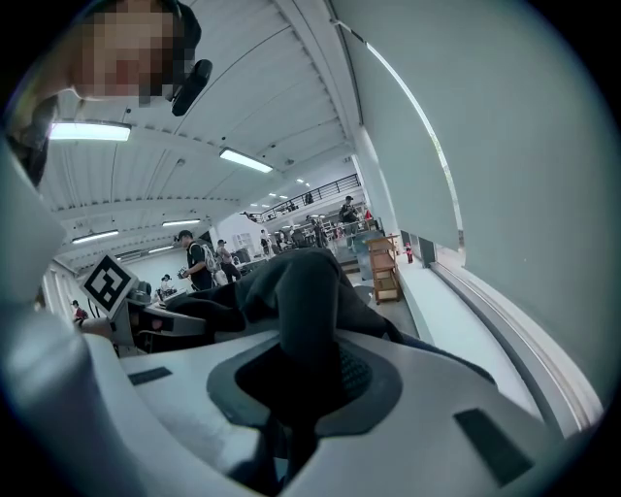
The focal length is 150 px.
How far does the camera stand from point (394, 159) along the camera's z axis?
1146 mm

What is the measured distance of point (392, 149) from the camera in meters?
1.069

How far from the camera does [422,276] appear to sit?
3.654 ft

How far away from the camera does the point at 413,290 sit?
3.190 ft

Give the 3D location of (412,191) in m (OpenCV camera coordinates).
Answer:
(0.823, -0.495, 0.975)

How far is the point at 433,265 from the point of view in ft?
3.669

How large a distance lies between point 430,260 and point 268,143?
2972 mm

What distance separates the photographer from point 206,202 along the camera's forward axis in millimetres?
3423

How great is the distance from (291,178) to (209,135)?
2.272 meters

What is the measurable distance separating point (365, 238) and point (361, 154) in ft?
4.568

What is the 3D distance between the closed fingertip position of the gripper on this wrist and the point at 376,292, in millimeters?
1751

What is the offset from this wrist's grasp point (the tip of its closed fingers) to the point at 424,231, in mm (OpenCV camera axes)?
(889, -224, 843)

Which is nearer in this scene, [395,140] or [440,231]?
[440,231]

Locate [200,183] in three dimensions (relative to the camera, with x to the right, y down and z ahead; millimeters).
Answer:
(-2357, -1507, 2552)

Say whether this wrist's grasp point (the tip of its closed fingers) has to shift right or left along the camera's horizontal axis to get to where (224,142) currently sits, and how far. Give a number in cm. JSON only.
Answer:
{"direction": "left", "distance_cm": 131.7}

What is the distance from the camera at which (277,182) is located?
366.5cm

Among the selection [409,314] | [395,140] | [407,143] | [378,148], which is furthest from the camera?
[378,148]

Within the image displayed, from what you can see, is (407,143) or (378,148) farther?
(378,148)

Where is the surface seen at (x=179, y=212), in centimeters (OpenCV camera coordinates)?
(-359.9, -114.8, 316.3)

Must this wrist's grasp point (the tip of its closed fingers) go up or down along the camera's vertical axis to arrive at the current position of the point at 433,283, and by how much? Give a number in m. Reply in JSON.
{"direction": "down", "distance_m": 0.183}

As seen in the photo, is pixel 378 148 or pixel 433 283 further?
pixel 378 148

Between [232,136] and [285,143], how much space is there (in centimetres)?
101.9

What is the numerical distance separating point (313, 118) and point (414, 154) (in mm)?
2055

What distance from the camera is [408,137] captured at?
27.04 inches

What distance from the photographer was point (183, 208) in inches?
123.41

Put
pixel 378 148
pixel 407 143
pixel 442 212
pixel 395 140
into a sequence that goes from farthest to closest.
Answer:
pixel 378 148 → pixel 395 140 → pixel 407 143 → pixel 442 212

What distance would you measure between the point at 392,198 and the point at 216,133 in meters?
2.670
